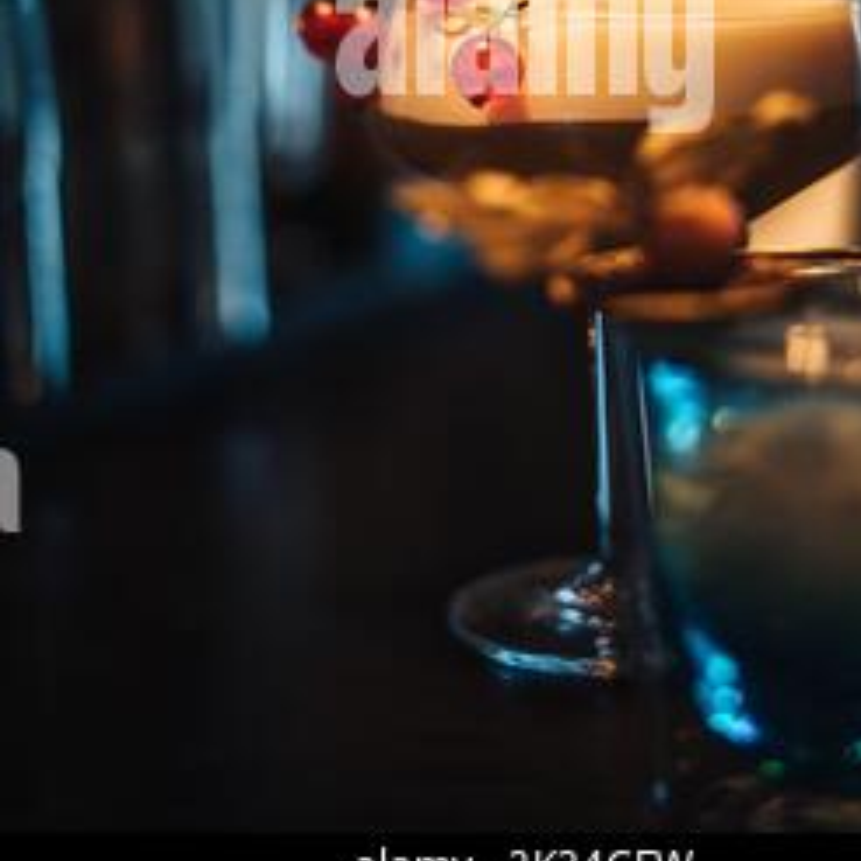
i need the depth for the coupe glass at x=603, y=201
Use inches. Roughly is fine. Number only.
30
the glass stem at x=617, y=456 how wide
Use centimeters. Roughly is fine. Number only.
1
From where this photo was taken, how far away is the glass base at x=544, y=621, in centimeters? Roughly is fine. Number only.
71
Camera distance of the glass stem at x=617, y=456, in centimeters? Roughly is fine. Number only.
64
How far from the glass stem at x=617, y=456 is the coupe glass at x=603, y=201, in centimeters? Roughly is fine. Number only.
13
